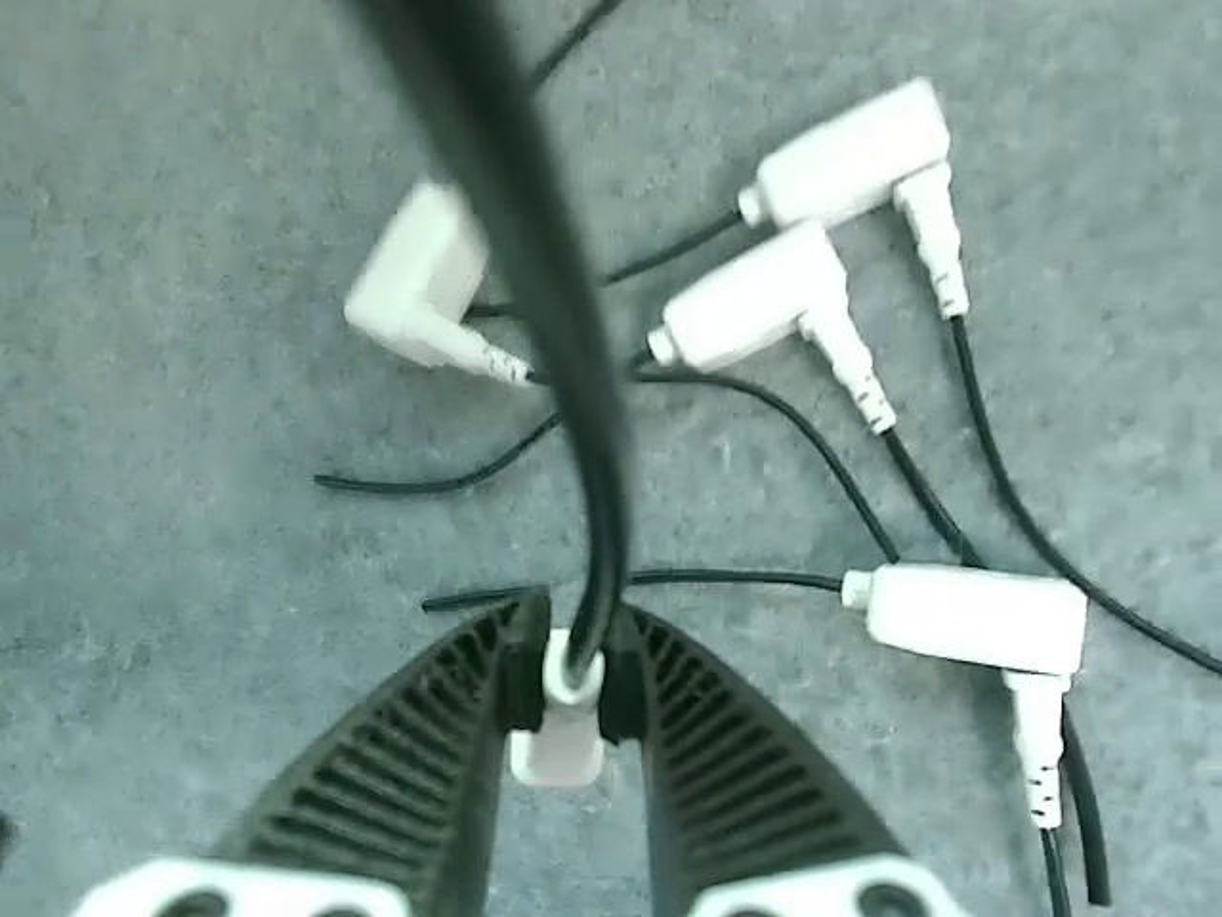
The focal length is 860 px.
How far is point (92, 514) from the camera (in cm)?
31.5
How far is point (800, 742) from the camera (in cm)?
9.6
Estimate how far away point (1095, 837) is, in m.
0.21
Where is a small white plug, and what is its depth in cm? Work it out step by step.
Pixel: (923, 195)
Opposite edges: (920, 172), (942, 315)
Size in the image = sqrt((942 - 920)**2 + (315 - 172)**2) = 145 px
True size ~ 3.8 cm
Depth = focal length * true size / size in the image = 860 * 3.8 / 145 = 22.5 cm
